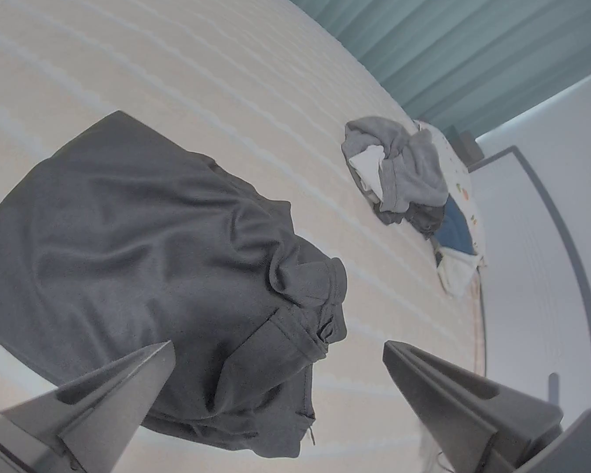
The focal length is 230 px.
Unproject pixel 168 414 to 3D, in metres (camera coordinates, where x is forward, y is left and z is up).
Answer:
(0.117, 0.085, -0.123)

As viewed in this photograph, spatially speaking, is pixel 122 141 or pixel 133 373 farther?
pixel 122 141

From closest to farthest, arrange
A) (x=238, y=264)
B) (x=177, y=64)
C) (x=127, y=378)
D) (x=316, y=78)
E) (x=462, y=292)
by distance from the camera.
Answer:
(x=127, y=378) < (x=238, y=264) < (x=177, y=64) < (x=316, y=78) < (x=462, y=292)

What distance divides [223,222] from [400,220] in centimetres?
40.1

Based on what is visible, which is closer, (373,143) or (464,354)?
(373,143)

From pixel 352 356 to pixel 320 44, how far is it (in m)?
0.934

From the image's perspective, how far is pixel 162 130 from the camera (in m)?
0.200

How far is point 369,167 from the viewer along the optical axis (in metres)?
0.389

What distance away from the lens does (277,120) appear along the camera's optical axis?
324 millimetres

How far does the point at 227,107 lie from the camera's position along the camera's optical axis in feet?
0.877

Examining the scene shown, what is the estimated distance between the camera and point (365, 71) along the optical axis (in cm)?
92.7

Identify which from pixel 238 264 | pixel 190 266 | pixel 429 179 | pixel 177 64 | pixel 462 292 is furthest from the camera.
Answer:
pixel 462 292

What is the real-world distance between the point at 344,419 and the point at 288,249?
0.216m

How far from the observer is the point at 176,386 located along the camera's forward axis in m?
0.126

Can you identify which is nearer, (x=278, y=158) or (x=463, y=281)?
(x=278, y=158)

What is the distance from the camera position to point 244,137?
26.9 centimetres

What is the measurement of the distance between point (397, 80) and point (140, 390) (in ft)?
5.604

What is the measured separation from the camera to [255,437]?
150 millimetres

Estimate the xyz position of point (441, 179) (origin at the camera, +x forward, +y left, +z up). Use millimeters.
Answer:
(426, -305, 118)

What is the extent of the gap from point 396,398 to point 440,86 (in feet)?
5.487

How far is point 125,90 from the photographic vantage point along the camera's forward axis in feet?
0.597

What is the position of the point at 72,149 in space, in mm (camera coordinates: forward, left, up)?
(129, 182, 73)

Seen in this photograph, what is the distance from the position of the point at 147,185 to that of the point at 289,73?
1.367 ft
